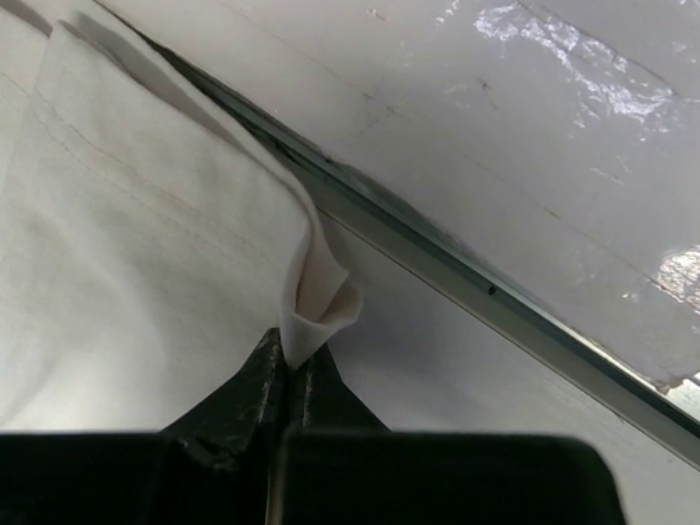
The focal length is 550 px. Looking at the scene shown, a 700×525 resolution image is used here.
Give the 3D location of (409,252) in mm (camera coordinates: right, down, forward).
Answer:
(14, -2, 134)

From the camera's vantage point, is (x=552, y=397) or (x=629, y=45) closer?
(x=629, y=45)

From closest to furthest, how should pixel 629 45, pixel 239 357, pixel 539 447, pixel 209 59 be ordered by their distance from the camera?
pixel 539 447 < pixel 629 45 < pixel 209 59 < pixel 239 357

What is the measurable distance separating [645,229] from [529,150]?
0.03 m

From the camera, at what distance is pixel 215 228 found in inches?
5.76

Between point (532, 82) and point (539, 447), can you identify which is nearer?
point (539, 447)

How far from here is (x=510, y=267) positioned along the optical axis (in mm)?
125

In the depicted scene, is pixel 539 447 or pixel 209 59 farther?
pixel 209 59

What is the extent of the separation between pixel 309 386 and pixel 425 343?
46 millimetres

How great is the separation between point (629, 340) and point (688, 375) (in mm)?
14

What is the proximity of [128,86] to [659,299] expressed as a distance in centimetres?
13.5

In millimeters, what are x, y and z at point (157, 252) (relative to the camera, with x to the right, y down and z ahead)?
(-55, -3, 153)

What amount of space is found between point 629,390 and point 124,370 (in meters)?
0.14

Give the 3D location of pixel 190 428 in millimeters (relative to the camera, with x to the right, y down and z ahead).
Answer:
(-24, 26, 81)

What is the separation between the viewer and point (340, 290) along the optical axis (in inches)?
5.53

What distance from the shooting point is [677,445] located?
12.9cm

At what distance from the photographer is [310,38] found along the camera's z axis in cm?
12.1

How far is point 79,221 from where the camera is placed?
15.5 cm

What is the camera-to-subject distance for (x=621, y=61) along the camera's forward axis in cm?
10.5

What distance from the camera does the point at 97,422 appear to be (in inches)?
7.23

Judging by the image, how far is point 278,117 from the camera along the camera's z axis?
12.9 cm

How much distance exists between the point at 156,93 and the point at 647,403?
141mm

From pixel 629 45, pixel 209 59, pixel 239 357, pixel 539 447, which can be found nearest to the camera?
pixel 539 447
